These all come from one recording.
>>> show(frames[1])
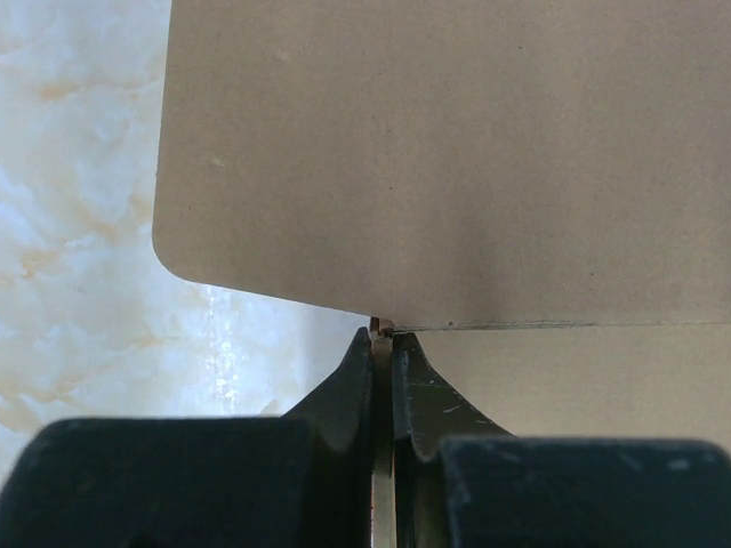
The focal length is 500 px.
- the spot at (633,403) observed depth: 0.19 metres
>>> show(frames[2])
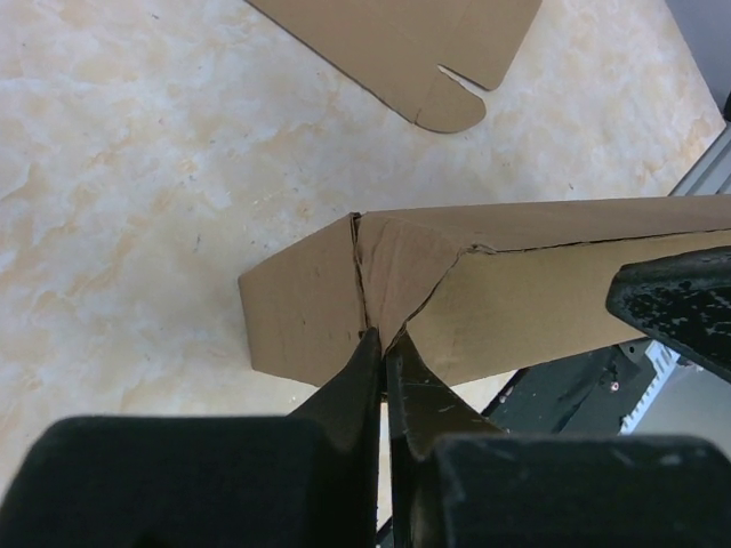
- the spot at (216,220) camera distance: 0.32 metres
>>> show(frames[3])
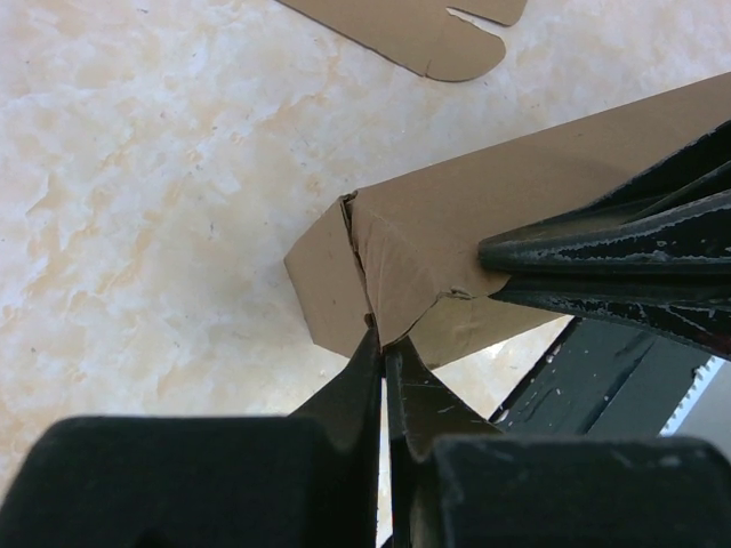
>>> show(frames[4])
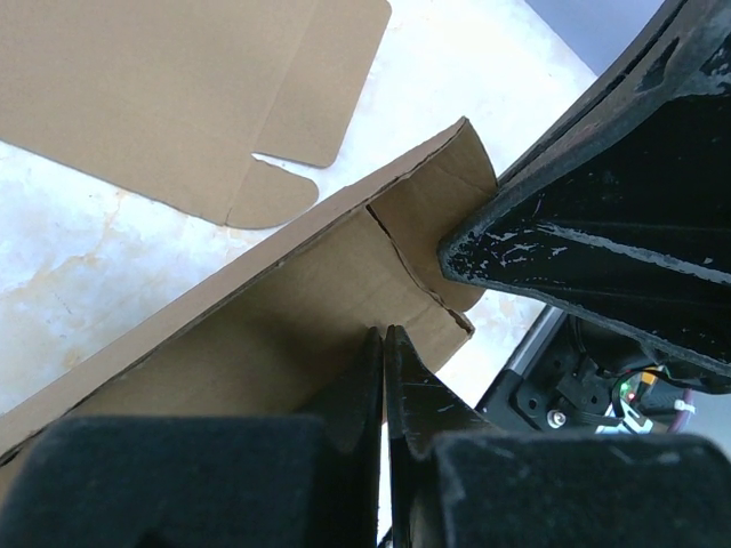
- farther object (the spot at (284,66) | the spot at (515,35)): the spot at (515,35)
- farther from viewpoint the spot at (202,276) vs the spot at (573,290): the spot at (202,276)
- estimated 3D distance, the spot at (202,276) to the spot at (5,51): 0.19 metres
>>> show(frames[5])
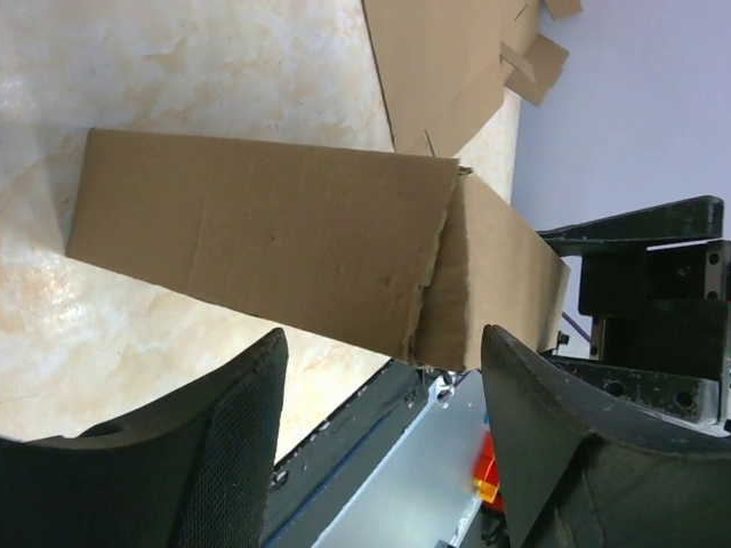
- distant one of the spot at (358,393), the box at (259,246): the spot at (358,393)
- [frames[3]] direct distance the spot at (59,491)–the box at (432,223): 0.11 metres
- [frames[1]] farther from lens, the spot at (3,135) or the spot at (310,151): the spot at (3,135)
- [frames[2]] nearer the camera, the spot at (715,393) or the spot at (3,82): the spot at (3,82)
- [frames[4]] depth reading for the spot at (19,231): 0.30 metres
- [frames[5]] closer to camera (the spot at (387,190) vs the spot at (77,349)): the spot at (387,190)
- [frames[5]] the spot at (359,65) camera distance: 0.39 metres
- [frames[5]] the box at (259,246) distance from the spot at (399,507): 0.59 metres
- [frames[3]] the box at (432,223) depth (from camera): 0.14 metres
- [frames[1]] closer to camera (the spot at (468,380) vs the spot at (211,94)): the spot at (211,94)
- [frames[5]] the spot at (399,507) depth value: 0.66 metres
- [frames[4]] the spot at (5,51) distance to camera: 0.32 metres
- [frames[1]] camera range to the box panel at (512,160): 0.15 metres
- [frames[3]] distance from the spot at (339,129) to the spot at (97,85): 0.15 metres
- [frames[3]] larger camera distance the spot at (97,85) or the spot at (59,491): the spot at (97,85)
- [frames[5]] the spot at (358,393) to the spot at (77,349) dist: 0.30 metres
